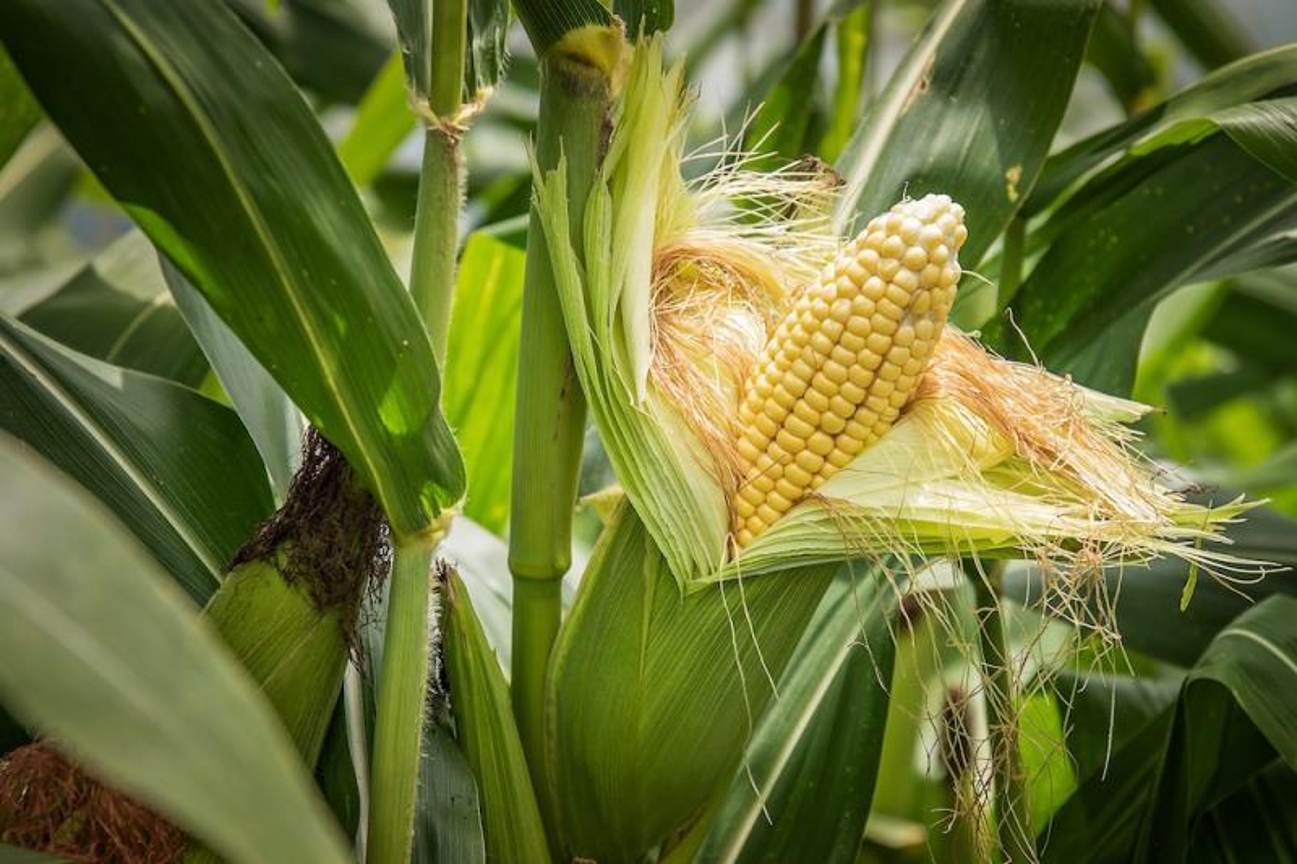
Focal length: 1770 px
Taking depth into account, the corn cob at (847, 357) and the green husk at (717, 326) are 73 mm apart.
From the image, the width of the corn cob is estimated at 43 mm.
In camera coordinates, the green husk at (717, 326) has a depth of 584 mm.
